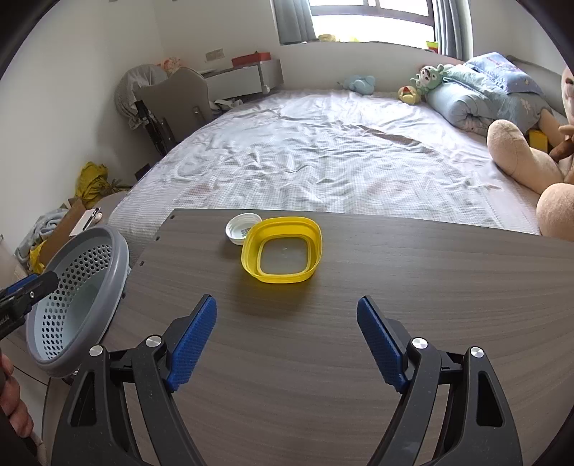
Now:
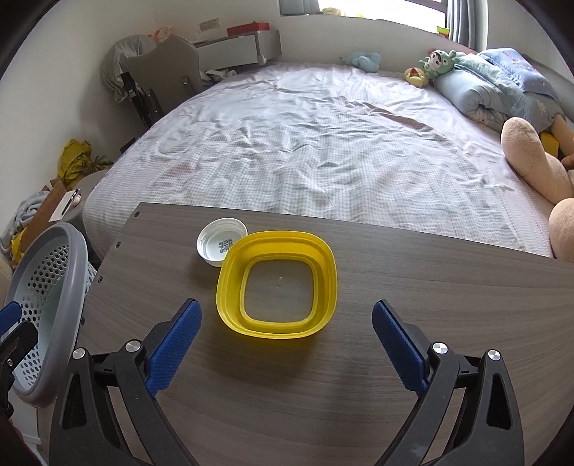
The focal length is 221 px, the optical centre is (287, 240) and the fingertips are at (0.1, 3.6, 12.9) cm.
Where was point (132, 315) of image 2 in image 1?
[173, 283]
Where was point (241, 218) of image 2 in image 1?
[257, 213]
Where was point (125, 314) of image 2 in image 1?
[166, 284]
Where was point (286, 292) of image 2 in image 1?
[289, 257]
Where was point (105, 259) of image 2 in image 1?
[145, 250]
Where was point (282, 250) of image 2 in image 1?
[286, 232]
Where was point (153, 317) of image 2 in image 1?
[191, 282]
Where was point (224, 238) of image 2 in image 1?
[245, 227]
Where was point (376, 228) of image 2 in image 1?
[361, 216]
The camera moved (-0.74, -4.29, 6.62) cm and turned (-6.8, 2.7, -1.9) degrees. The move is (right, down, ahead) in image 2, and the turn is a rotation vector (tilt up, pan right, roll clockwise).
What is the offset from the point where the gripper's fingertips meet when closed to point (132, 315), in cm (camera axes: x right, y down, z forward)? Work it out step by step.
Same point in image 1: (173, 283)
Lens distortion: too large to triangulate
Depth by eye: about 13.6 cm
Right of the camera: about -12.2 cm
Down from the camera: about 6.0 cm
Offset = (right, down, depth) - fingertips = (-12.2, 6.0, 13.6) - (0.1, 3.6, 12.9) = (-12.3, 2.4, 0.7) cm
Between the fingers? no
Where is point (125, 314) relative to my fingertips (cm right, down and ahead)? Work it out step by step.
Same point in image 1: (166, 284)
Lens distortion: too large to triangulate
Depth by eye: about 13.7 cm
Right of the camera: about -13.2 cm
Down from the camera: about 6.1 cm
Offset = (right, down, depth) - fingertips = (-13.2, 6.1, 13.7) - (0.1, 3.6, 12.9) = (-13.3, 2.5, 0.8) cm
Between the fingers? no
